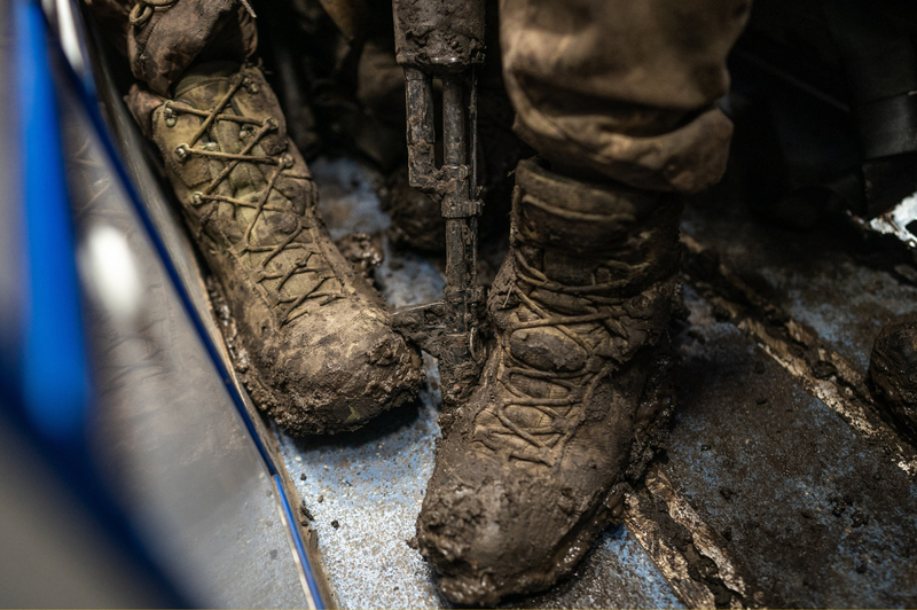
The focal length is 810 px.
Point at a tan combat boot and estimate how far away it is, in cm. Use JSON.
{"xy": [558, 388], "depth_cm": 54.3}
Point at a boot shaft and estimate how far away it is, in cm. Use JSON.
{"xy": [594, 232], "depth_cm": 49.0}
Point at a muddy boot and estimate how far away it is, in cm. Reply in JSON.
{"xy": [276, 256], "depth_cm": 64.3}
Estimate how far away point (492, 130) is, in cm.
70.3
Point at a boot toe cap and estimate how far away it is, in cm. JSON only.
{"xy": [343, 370], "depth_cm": 56.7}
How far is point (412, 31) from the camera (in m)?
0.53
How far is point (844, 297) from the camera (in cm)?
69.7
